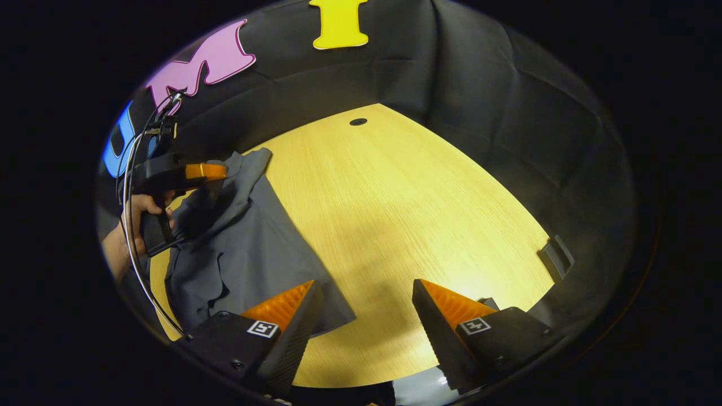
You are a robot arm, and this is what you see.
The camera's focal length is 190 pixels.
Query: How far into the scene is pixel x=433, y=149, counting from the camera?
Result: 35.1 cm
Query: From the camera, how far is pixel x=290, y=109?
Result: 46.4 cm
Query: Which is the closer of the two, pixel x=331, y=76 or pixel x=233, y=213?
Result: pixel x=233, y=213
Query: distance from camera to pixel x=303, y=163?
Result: 39.8 cm
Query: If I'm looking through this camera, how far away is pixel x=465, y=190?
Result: 26.8 cm
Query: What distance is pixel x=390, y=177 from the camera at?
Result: 31.6 cm
